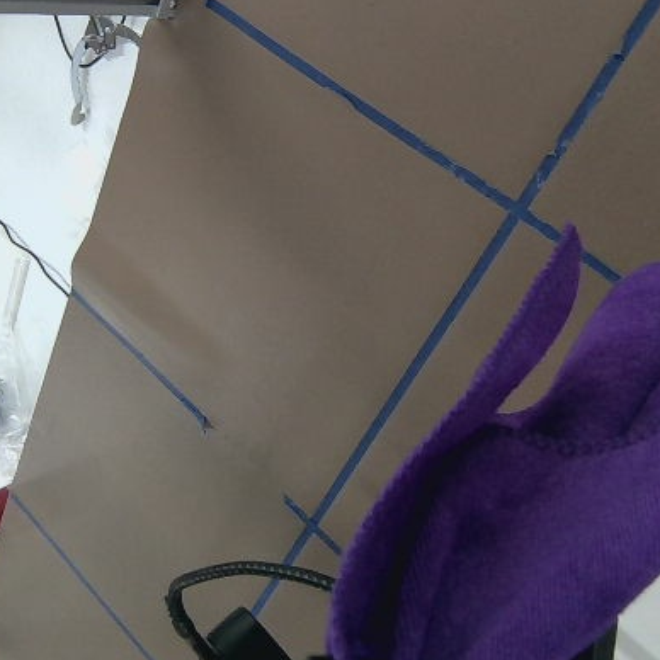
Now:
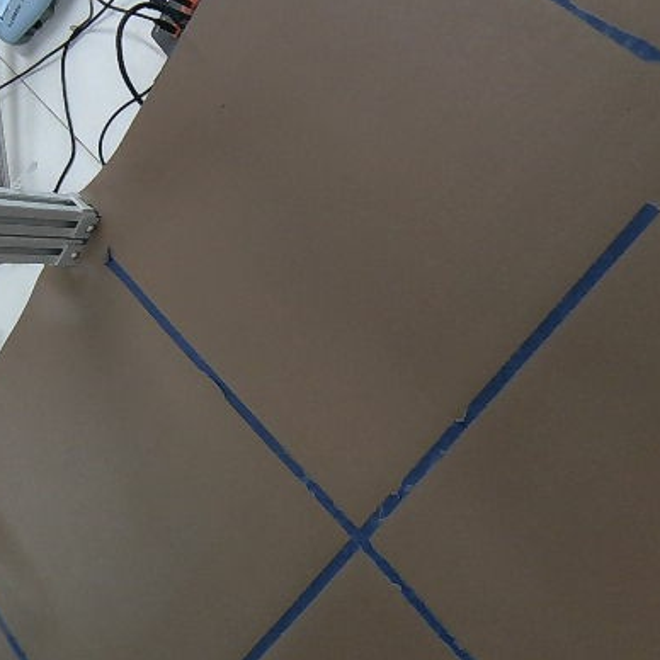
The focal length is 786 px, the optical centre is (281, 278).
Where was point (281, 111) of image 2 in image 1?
out of view
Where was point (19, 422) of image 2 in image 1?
[151, 194]
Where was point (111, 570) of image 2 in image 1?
[268, 311]
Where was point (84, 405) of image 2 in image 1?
[211, 159]
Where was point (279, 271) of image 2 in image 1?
out of view
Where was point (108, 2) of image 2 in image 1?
out of view
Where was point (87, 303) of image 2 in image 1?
[195, 53]
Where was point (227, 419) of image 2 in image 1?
[359, 129]
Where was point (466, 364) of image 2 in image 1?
out of view
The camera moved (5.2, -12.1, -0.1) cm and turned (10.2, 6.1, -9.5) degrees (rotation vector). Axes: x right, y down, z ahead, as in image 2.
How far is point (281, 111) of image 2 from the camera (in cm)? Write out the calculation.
In image 1: out of view, so can't triangulate
Depth by eye ≈ 64.6 cm
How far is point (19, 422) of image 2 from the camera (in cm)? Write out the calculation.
In image 1: (151, 194)
Lens distortion: small
Corrected for the turn = (151, 194) rotated by (-10.2, -6.1, 9.5) degrees = (69, 306)
Shift in y = 306 − 422 = -116 px
Pixels from centre = 306 − 278 = 28 px
Depth = (focal length × move down − pixels from centre × move ahead) / shift = (786 × (-12.1) − 28 × (-0.1)) / (-116) = (-9510.6 − (-2.8)) / (-116) = -9507.8 / (-116) = 82.0 cm
